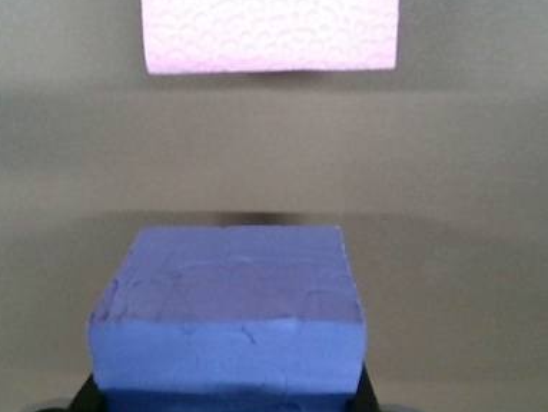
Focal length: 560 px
Question: Tell me whether the purple block located at 225,325 is closer to the camera than the spot at 451,39.
Answer: Yep

Question: How far back from the lens is the spot at 232,309 (centimetres)? A rough figure will do.
Answer: 12 centimeters

Question: Report the depth value at the spot at 198,9. (Unit: centimetres) A rough figure will do.
Answer: 13 centimeters

Question: I need to know which of the spot at 42,133 and the spot at 278,306 is farther from the camera.
Answer: The spot at 42,133

Question: how far the spot at 278,306 from the spot at 232,309
(Unit: centimetres) A rough figure will do.
Answer: 1 centimeter

Question: I'd like the distance from the camera to the spot at 262,233. (Unit: centimetres) A rough figure will do.
Answer: 16 centimeters

